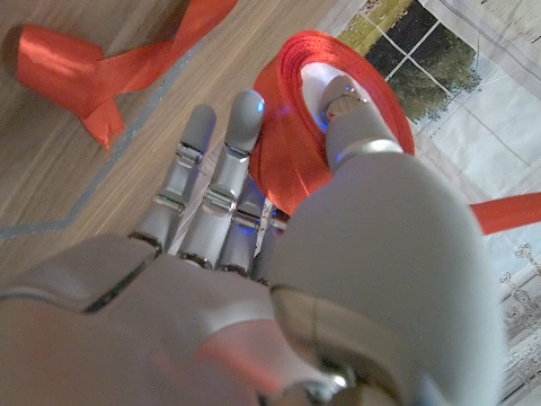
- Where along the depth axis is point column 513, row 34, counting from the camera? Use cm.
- I'd say 47.5cm.
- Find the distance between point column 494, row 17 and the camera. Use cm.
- Point column 494, row 17 sits about 47.9cm away.
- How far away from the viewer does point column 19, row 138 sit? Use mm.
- Close to 207mm.
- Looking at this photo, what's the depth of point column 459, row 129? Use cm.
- Looks like 49.3cm.
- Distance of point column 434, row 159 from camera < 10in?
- nope
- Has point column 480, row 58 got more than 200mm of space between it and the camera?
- yep
